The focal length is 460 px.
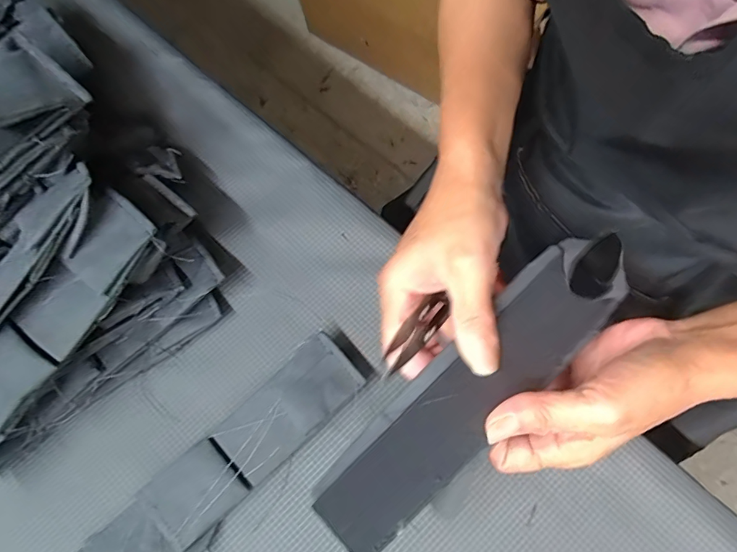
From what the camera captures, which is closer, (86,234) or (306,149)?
(86,234)

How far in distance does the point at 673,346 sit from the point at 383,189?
42.99 inches

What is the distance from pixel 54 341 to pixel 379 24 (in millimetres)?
1198

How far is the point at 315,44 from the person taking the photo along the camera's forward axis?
142.9cm

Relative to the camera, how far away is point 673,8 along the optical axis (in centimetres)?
19.1

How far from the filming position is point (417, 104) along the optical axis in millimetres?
1301

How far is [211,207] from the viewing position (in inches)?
14.37

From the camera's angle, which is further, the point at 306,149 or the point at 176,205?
the point at 306,149

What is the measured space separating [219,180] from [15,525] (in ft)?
1.247

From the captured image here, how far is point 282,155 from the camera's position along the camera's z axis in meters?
0.381

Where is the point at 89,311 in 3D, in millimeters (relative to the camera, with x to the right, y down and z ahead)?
(-159, 21, 288)

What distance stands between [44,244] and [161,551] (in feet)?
0.628

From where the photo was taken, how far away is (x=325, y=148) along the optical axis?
1.319 m

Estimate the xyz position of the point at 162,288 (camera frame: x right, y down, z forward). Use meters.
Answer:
(-0.133, 0.008, 0.320)

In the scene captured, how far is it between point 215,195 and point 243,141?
53mm

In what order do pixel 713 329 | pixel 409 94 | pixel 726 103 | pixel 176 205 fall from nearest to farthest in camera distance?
pixel 726 103
pixel 713 329
pixel 176 205
pixel 409 94

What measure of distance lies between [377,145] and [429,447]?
1.169m

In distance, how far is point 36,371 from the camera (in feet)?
0.927

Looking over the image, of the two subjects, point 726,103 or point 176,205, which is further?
point 176,205

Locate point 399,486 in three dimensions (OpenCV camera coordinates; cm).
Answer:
(1.5, 9.8, 21.5)

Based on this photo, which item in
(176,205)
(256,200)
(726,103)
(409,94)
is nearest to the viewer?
(726,103)

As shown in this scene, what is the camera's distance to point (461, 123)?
0.258m

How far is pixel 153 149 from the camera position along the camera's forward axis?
36.6 cm
